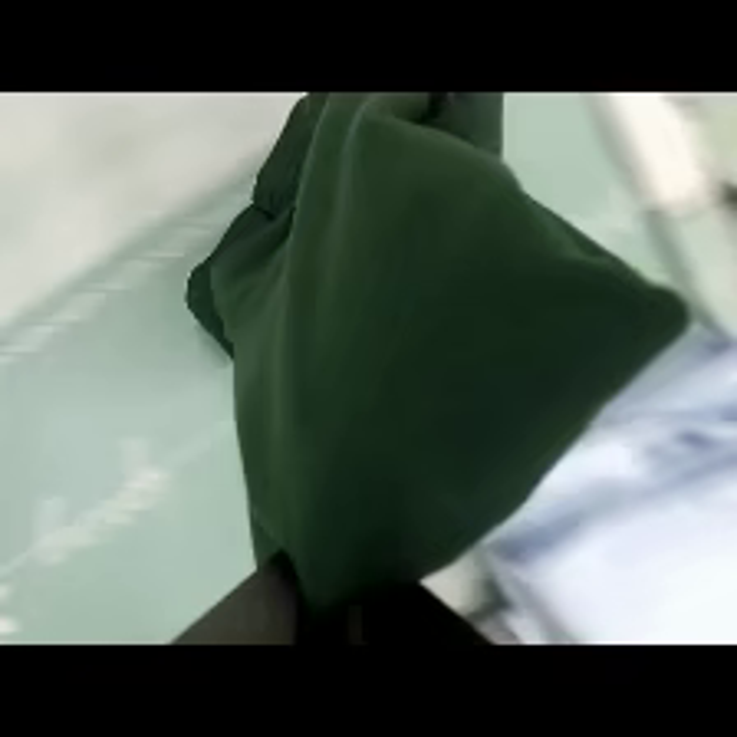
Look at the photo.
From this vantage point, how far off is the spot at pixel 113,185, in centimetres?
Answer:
46.8 centimetres, roughly.
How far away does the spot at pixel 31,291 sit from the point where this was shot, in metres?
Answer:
Looks like 0.482 metres.
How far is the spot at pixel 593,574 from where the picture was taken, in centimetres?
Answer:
45.0 centimetres, roughly.
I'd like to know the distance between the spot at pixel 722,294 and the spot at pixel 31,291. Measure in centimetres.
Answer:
About 41.7 centimetres, straight-line.
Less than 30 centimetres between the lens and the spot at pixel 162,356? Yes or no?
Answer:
No.
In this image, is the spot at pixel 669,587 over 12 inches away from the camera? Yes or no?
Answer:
Yes.
